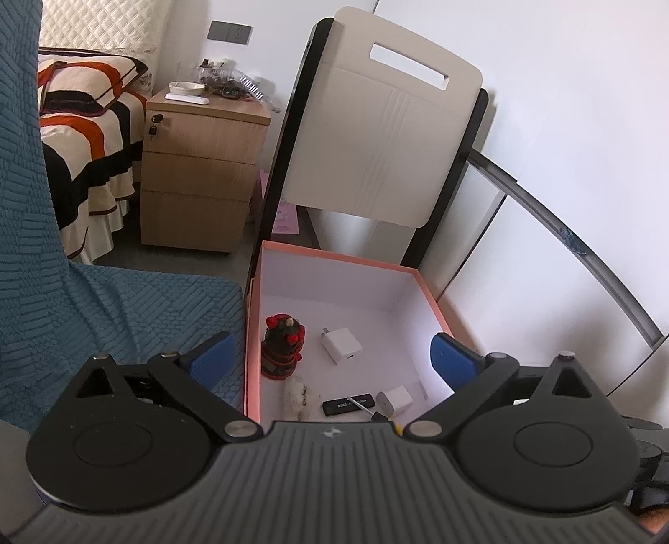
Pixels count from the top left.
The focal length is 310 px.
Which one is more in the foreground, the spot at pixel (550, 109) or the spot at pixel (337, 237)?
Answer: the spot at pixel (550, 109)
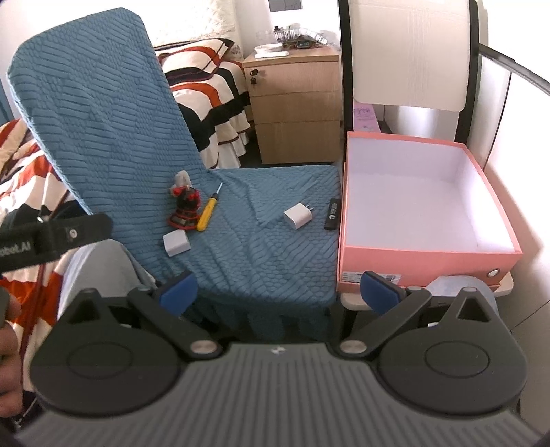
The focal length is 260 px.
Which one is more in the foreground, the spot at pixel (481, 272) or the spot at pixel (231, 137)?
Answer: the spot at pixel (481, 272)
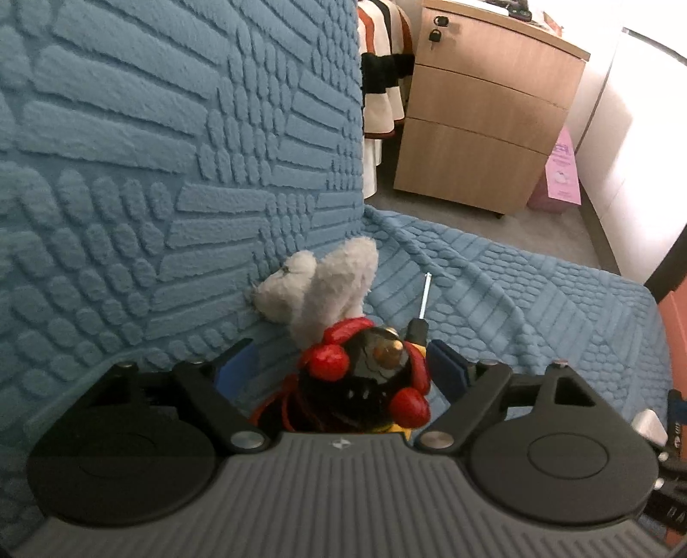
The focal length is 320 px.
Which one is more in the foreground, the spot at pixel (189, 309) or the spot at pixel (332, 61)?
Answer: the spot at pixel (189, 309)
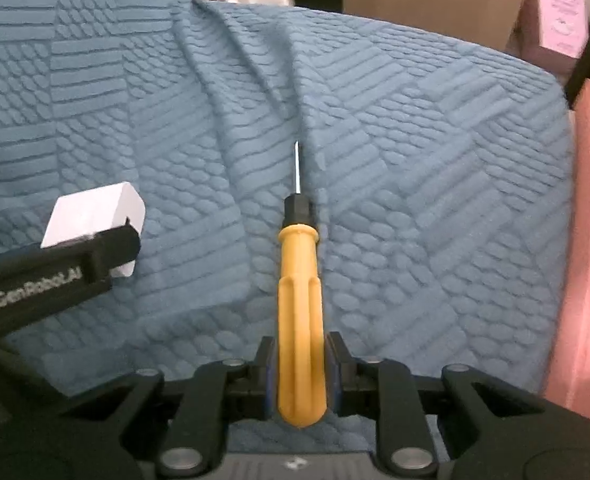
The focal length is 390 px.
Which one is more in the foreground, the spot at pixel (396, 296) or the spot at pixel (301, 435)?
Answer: the spot at pixel (301, 435)
